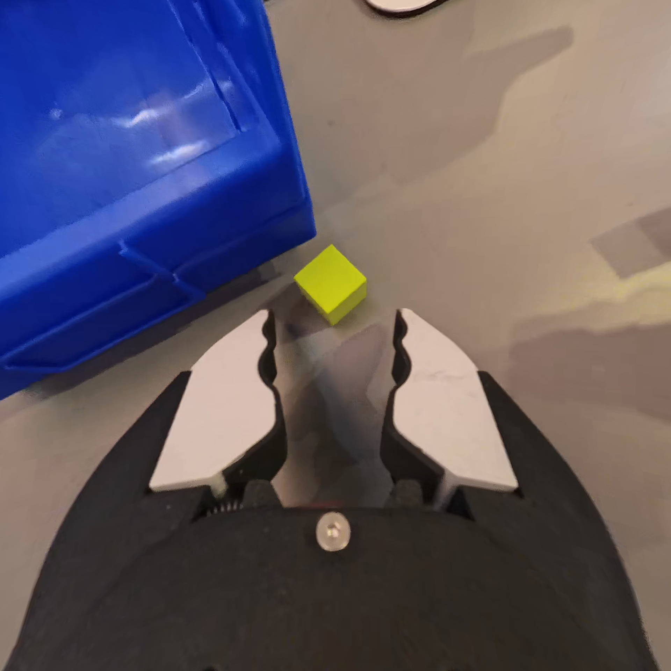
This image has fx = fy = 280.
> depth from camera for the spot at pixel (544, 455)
0.07 m.
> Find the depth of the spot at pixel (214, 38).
0.10 m.
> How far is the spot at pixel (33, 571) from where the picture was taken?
0.14 m.
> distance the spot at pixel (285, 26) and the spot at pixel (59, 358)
0.26 m.
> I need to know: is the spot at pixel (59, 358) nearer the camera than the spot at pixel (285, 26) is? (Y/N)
Y.
